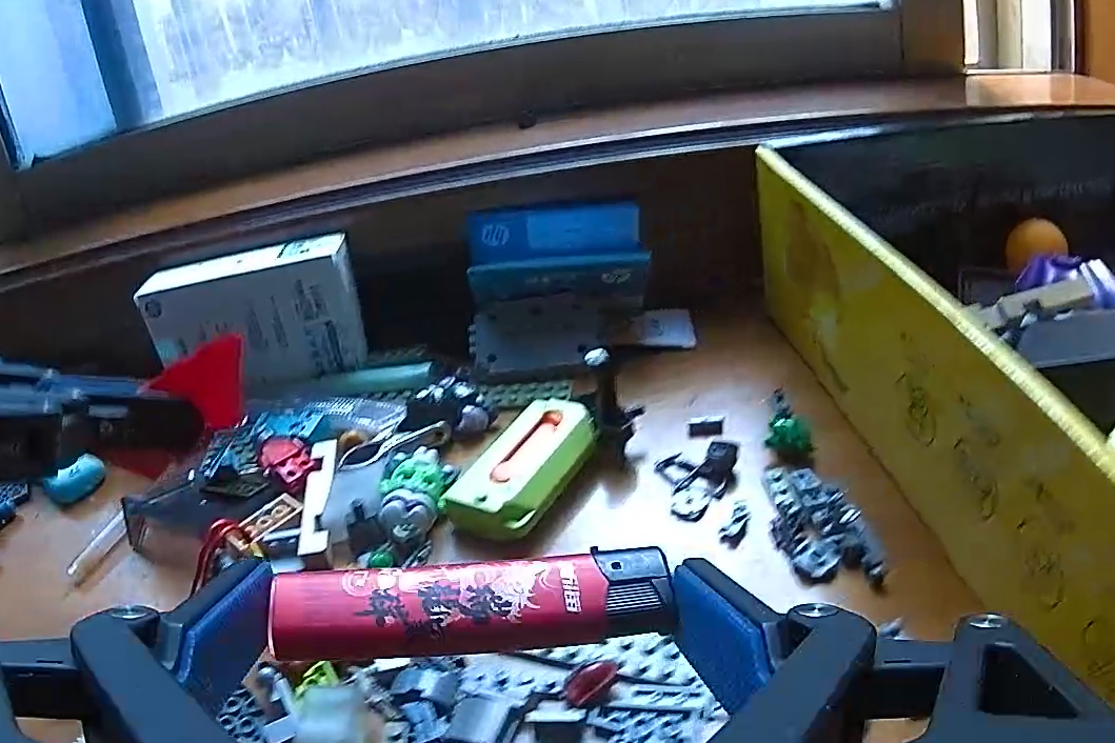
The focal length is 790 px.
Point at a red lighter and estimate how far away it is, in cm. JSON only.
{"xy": [440, 611], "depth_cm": 13.0}
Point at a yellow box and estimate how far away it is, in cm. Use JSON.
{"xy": [956, 390], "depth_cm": 21.2}
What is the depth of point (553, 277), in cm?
39.7
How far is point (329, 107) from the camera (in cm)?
48.9
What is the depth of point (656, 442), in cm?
33.6
